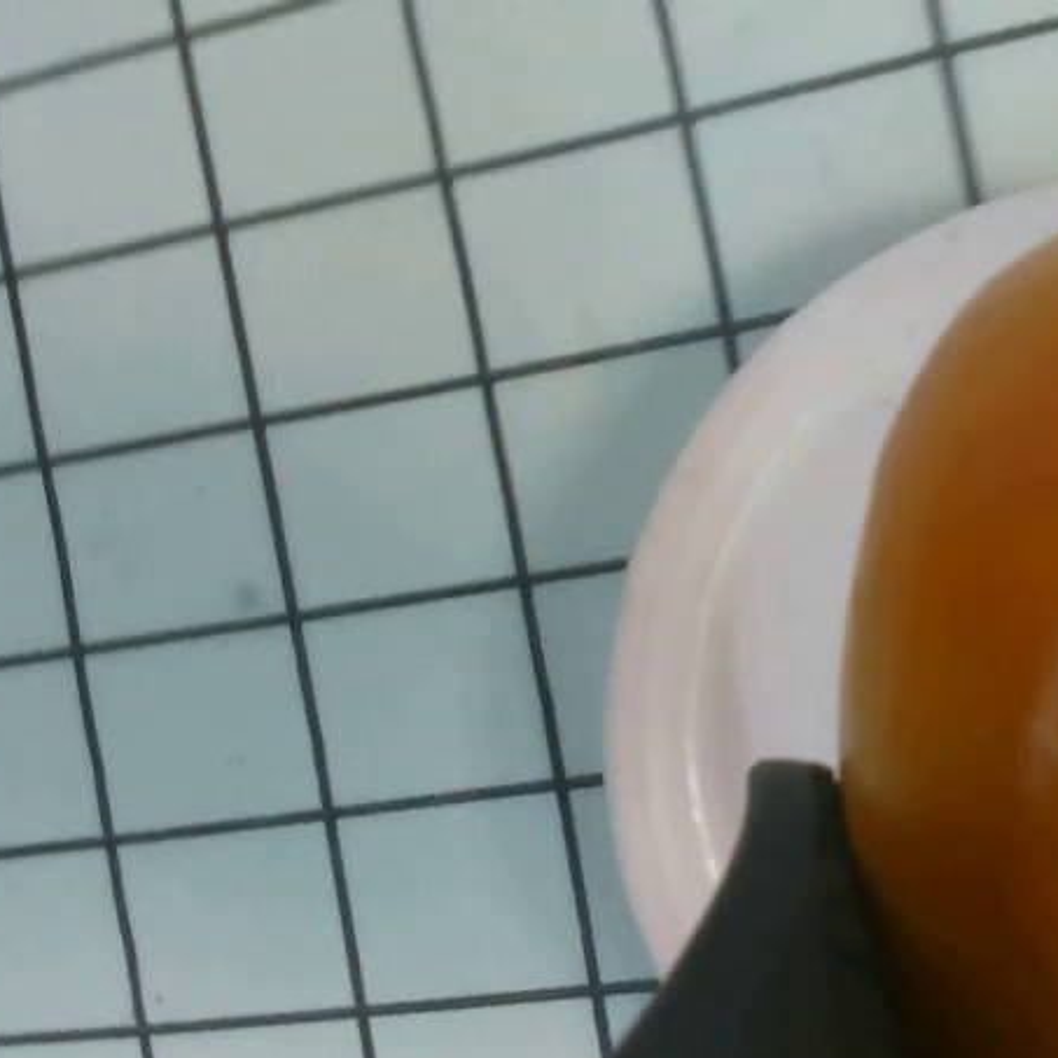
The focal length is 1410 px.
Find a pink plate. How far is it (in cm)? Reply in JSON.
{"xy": [715, 587], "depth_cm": 25.5}
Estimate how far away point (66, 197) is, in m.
0.29
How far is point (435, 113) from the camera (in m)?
0.28
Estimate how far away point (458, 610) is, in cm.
27.4
